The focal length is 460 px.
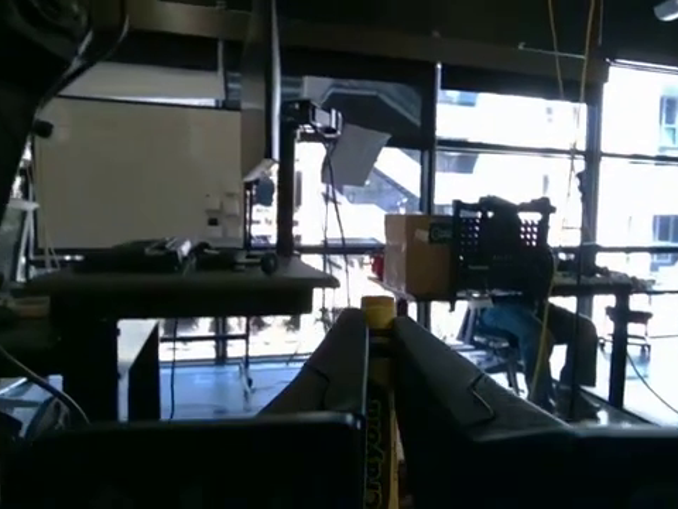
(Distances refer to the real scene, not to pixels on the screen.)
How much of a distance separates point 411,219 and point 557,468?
6.570ft

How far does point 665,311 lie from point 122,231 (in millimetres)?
4472

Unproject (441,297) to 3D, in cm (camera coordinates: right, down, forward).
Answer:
(45.8, 19.2, 204.6)

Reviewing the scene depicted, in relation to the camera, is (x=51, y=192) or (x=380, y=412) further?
(x=51, y=192)

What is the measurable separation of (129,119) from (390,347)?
2.94 m

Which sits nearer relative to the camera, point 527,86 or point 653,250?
point 527,86

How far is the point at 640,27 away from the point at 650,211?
154.4 centimetres

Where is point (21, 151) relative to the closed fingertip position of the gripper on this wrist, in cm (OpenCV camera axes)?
(-23.1, -8.9, 20.9)

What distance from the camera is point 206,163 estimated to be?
8.860 feet

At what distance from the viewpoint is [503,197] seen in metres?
2.04

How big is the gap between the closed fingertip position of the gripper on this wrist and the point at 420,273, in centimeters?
195.6

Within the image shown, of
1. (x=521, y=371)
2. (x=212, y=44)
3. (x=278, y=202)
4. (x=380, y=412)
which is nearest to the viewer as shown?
(x=380, y=412)

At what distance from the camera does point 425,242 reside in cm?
201.9

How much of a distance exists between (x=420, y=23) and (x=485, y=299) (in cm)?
231.1

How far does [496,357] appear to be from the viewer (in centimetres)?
279.1

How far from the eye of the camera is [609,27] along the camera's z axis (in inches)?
144.49

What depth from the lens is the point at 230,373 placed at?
309.3 centimetres

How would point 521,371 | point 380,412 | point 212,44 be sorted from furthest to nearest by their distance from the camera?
point 212,44
point 521,371
point 380,412

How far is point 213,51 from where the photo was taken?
305.1 centimetres

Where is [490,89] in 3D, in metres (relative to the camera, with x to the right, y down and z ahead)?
(1.190, -1.289, 3.566)

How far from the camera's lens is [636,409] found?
259.3 cm

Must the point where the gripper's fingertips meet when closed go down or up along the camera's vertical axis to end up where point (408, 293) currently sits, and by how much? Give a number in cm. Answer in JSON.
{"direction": "down", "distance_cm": 15.4}

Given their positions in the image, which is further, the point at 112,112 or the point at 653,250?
the point at 653,250

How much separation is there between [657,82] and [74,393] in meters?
4.84

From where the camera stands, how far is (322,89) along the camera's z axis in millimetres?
3333

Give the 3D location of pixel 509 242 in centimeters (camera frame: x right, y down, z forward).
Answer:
(76.6, -5.4, 205.1)

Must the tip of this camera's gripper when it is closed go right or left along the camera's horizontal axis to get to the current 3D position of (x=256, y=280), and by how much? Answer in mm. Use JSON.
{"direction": "left", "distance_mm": 142}
